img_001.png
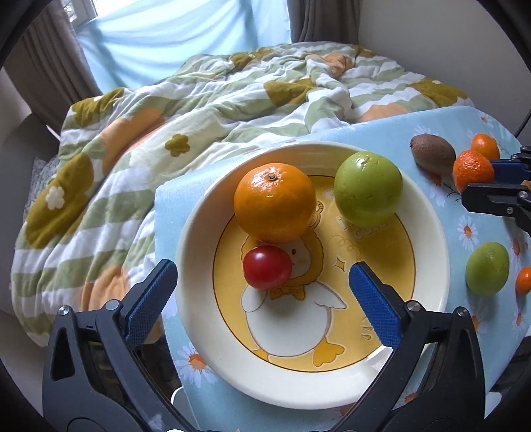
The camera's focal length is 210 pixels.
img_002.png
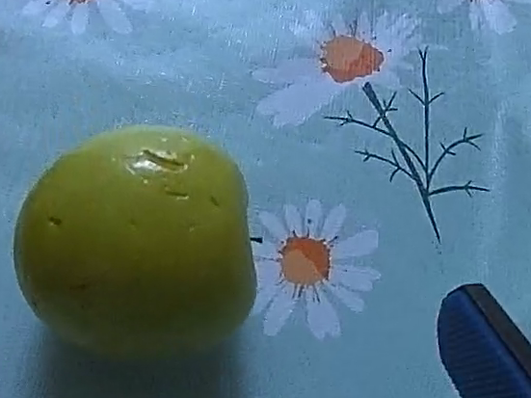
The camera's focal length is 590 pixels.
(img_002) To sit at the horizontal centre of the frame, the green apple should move right.
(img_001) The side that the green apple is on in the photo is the right.
